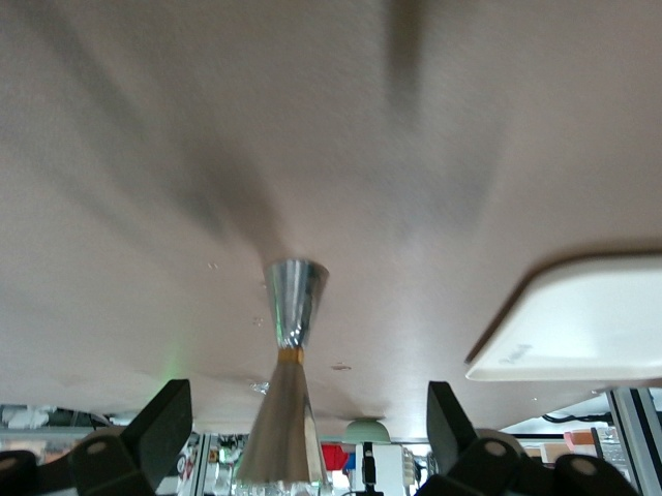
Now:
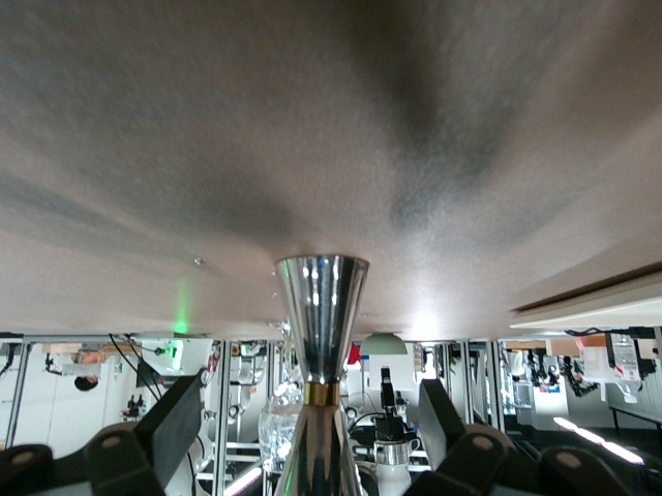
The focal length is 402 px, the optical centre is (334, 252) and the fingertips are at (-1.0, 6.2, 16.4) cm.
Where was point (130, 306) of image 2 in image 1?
[123, 349]
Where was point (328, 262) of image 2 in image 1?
[299, 265]
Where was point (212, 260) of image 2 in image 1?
[208, 265]
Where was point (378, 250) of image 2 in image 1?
[338, 257]
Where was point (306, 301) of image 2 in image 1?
[284, 296]
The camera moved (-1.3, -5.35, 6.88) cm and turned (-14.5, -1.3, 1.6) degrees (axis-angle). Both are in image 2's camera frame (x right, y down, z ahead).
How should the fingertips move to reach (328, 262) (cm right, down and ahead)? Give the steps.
In image 1: (299, 265)
Lens distortion: small
Corrected for the turn = (299, 265) rotated by (14.5, 1.3, -1.6) degrees = (306, 163)
Disparity in y = 163 - 262 = -99 px
Pixels from centre = 163 - 252 = -89 px
Depth = (focal length * move down - pixels from centre * move ahead) / disparity = (402 * (-5.35) - (-89) * 6.88) / (-99) = (-2150.7 - (-612.32)) / (-99) = -1538.38 / (-99) = 15.5 cm
Right of the camera = (x - centre x) * depth / focal length = (328 - 334) * 15.5 / 402 = -0.2 cm
Down from the camera = (y - centre y) * depth / focal length = (262 - 252) * 15.5 / 402 = 0.4 cm
Offset = (right, down, depth) - fingertips = (-0.2, 0.4, 15.5) - (-1.0, 6.2, 16.4) = (0.8, -5.8, -0.9) cm
If I closed now, would that point be between the fingertips? no
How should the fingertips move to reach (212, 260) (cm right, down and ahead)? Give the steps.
In image 1: (208, 265)
Lens distortion: small
Corrected for the turn = (208, 265) rotated by (14.5, 1.3, -1.6) degrees = (214, 166)
Disparity in y = 166 - 260 = -94 px
Pixels from centre = 166 - 252 = -86 px
Depth = (focal length * move down - pixels from centre * move ahead) / disparity = (402 * (-5.35) - (-86) * 6.88) / (-94) = (-2150.7 - (-591.68)) / (-94) = -1559.02 / (-94) = 16.6 cm
Right of the camera = (x - centre x) * depth / focal length = (212 - 334) * 16.6 / 402 = -5.0 cm
Down from the camera = (y - centre y) * depth / focal length = (260 - 252) * 16.6 / 402 = 0.3 cm
Offset = (right, down, depth) - fingertips = (-5.0, 0.3, 16.6) - (-1.0, 6.2, 16.4) = (-4.0, -5.9, 0.2) cm
If I closed now, would that point be between the fingertips? no
